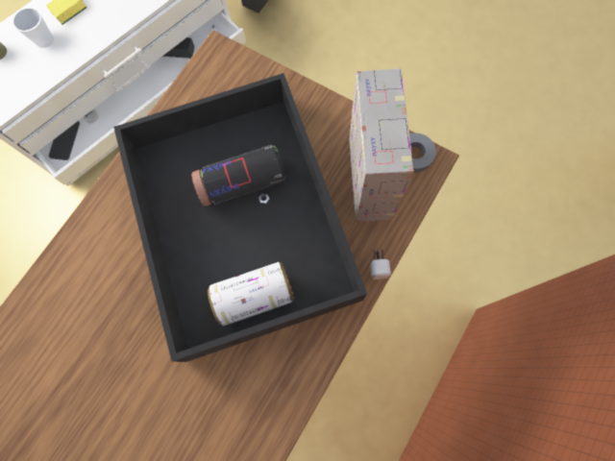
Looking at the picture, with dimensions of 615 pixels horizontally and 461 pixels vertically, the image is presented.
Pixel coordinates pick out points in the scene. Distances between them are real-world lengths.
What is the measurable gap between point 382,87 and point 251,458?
572mm

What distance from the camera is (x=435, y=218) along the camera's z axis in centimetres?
176.0

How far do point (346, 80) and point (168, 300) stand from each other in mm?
1445

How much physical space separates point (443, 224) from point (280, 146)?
106.2 centimetres

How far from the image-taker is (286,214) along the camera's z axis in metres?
0.816

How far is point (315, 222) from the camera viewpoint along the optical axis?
81.1 centimetres

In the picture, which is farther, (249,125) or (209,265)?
(249,125)

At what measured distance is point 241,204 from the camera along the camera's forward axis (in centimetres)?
82.5

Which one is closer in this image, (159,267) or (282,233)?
(159,267)

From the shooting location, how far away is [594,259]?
1695 mm

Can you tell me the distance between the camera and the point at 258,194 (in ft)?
2.719

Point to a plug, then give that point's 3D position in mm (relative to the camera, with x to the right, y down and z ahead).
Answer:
[380,267], at (114, 58, 750)

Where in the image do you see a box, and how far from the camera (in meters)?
(380, 144), 0.623 meters

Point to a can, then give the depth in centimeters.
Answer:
(250, 294), 71.5 centimeters

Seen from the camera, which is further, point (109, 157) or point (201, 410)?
point (109, 157)

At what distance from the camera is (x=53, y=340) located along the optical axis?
77.5 centimetres

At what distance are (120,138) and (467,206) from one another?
1.335 m

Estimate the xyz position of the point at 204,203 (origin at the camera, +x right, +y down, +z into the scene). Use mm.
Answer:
(-171, -45, 787)

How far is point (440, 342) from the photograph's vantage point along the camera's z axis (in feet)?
5.367

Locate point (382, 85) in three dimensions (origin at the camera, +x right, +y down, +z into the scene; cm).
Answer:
(10.3, -19.7, 64.7)

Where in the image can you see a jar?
(238, 176)
